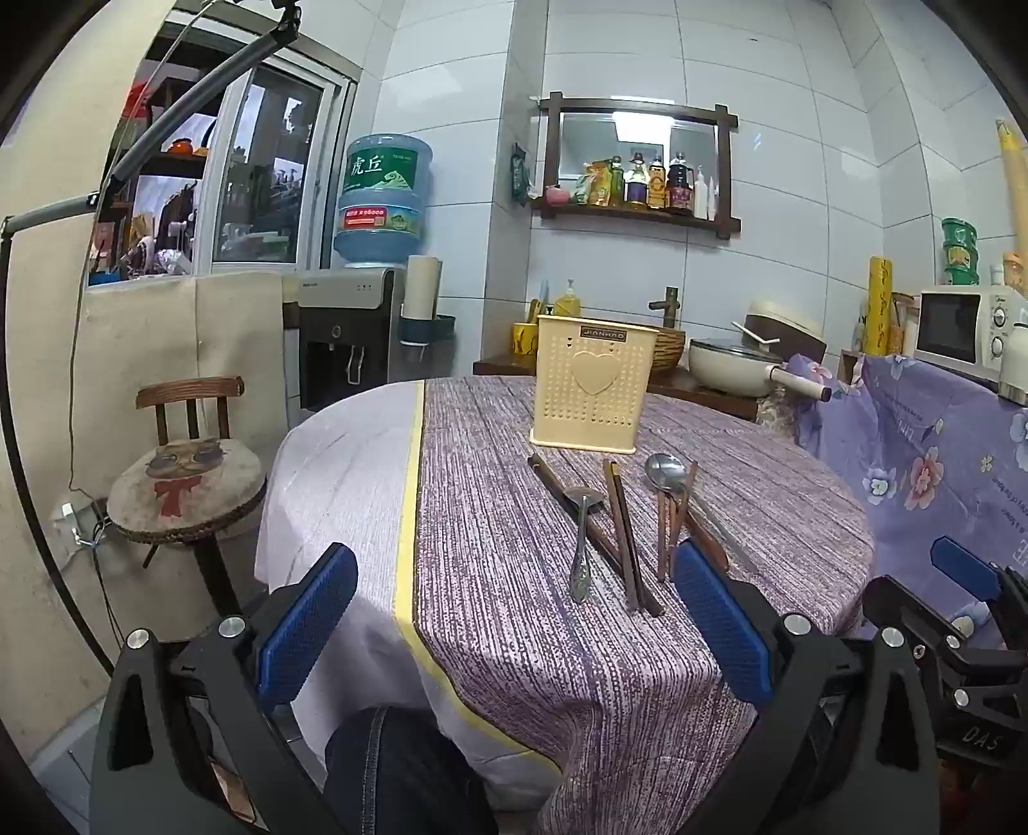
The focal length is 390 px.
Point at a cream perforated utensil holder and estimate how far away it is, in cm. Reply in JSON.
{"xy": [595, 381], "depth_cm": 44.8}
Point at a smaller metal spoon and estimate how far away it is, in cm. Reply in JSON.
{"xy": [582, 540], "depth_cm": 27.7}
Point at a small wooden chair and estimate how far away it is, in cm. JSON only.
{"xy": [187, 476], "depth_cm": 48.2}
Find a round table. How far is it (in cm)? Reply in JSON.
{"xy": [514, 643], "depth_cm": 18.5}
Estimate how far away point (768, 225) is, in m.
1.093
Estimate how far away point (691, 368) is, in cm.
101.7
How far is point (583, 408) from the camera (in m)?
0.462
